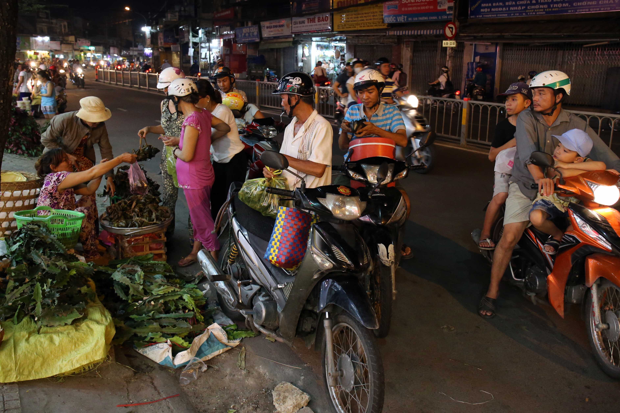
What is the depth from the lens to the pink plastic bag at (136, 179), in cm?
543.0
